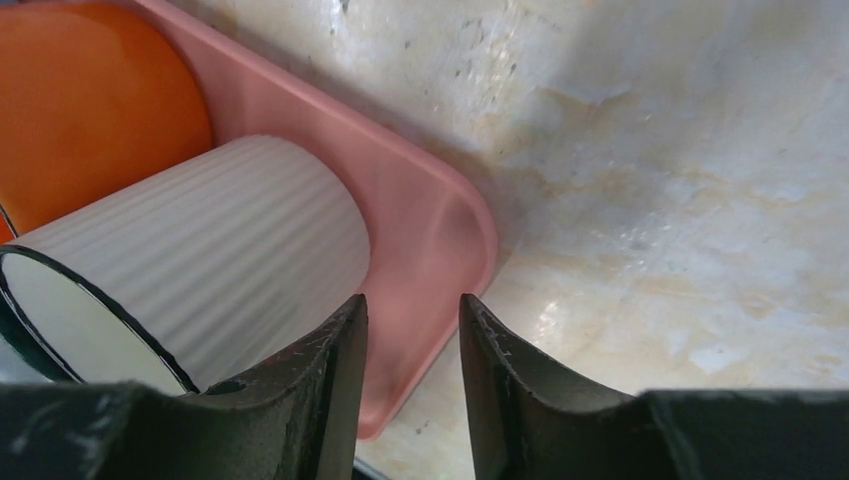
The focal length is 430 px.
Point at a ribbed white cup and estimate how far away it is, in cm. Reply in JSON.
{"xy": [216, 255], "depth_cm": 12.9}
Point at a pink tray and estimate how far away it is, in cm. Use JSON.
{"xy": [429, 219], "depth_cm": 17.4}
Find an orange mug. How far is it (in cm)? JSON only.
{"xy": [104, 117], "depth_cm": 15.0}
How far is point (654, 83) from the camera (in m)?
0.12
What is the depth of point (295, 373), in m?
0.08
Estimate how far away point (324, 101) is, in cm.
16.0
